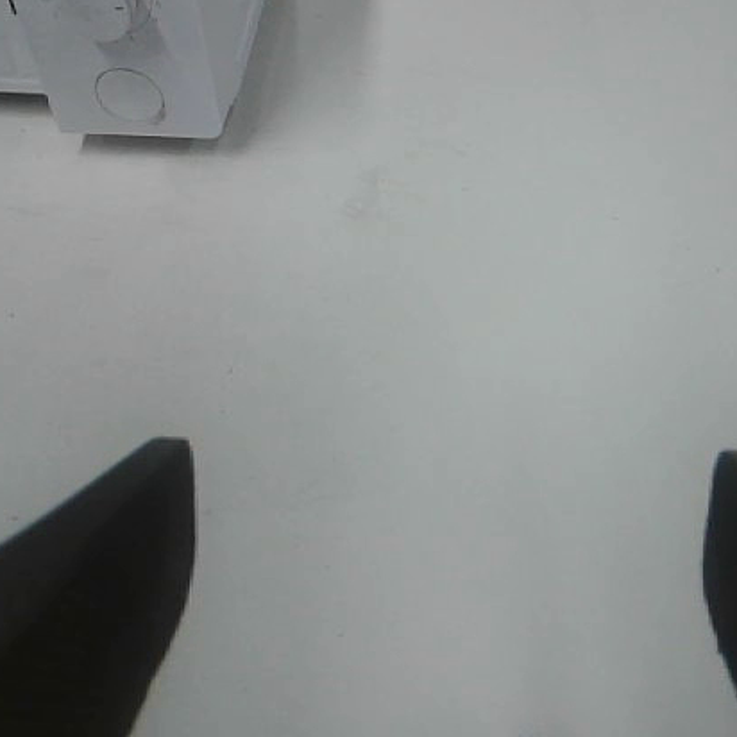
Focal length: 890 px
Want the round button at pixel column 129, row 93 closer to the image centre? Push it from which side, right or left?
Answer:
left
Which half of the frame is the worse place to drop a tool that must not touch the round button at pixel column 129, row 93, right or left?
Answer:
left
